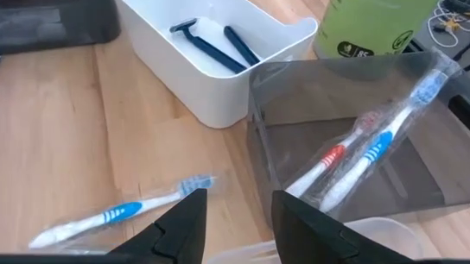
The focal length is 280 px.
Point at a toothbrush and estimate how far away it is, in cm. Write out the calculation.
Location: (128, 210)
Edge pixels: (30, 245), (212, 178)
Size in pixels = √((212 - 30)² + (245 - 178)²) = 194 px
Physical size ≈ 16.0 cm
Distance = focal length × physical size / size in pixels = 280 × 16.0 / 194 = 23.1 cm
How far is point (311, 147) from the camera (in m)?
0.290
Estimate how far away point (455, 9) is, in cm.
200.1
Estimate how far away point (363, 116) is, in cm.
29.0
